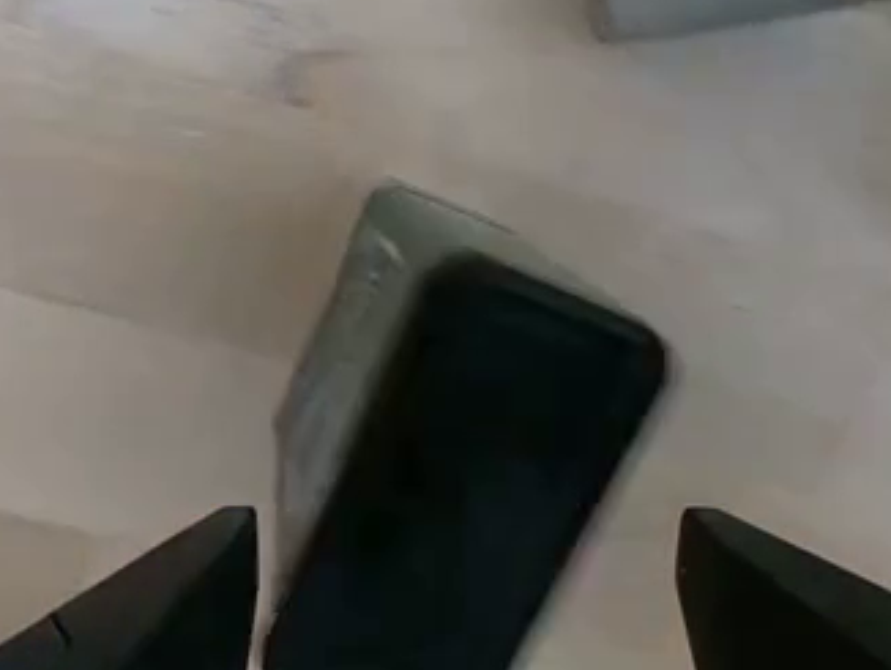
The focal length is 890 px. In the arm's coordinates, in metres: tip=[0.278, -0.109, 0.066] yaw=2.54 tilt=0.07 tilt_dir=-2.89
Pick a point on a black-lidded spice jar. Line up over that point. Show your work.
Black-lidded spice jar: at (460, 499)
Going straight down, the gripper lands at: (470, 537)
Offset right in the image: about -0.003 m
Offset up in the image: about 0.009 m
Image right, in the arm's axes = (cos(yaw), sin(yaw)) = (cos(2.54), sin(2.54)) = (-0.824, 0.566)
Image up, in the arm's axes = (-sin(yaw), cos(yaw)) = (-0.566, -0.824)
Move = offset right * image right + offset up * image up = -0.003 * (-0.824, 0.566) + 0.009 * (-0.566, -0.824) = (-0.003, -0.009) m
New position = tip + move = (0.278, -0.109) + (-0.003, -0.009) = (0.275, -0.118) m
Length of the move = sqrt((-0.003)^2 + (-0.009)^2) = 0.009 m
Lined up already (within 0.02 m)? 0.009 < 0.02, so yes
